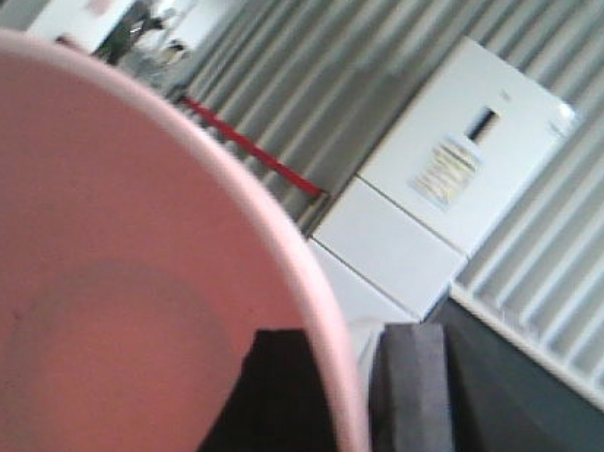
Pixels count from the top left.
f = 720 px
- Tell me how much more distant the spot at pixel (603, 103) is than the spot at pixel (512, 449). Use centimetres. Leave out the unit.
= 338.7
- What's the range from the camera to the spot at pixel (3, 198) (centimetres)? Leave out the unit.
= 14.5
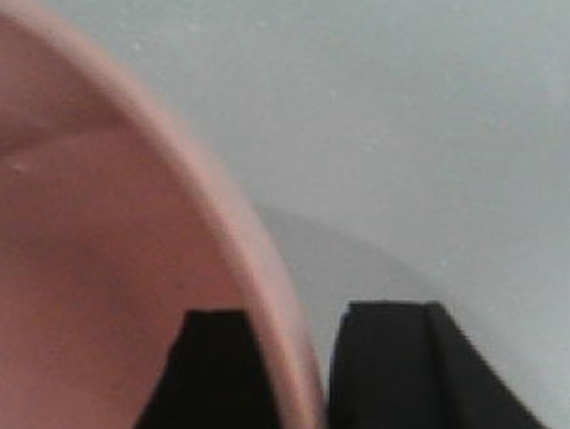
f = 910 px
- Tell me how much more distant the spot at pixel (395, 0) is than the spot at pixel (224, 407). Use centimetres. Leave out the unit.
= 8.4
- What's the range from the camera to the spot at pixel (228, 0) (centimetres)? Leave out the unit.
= 18.0
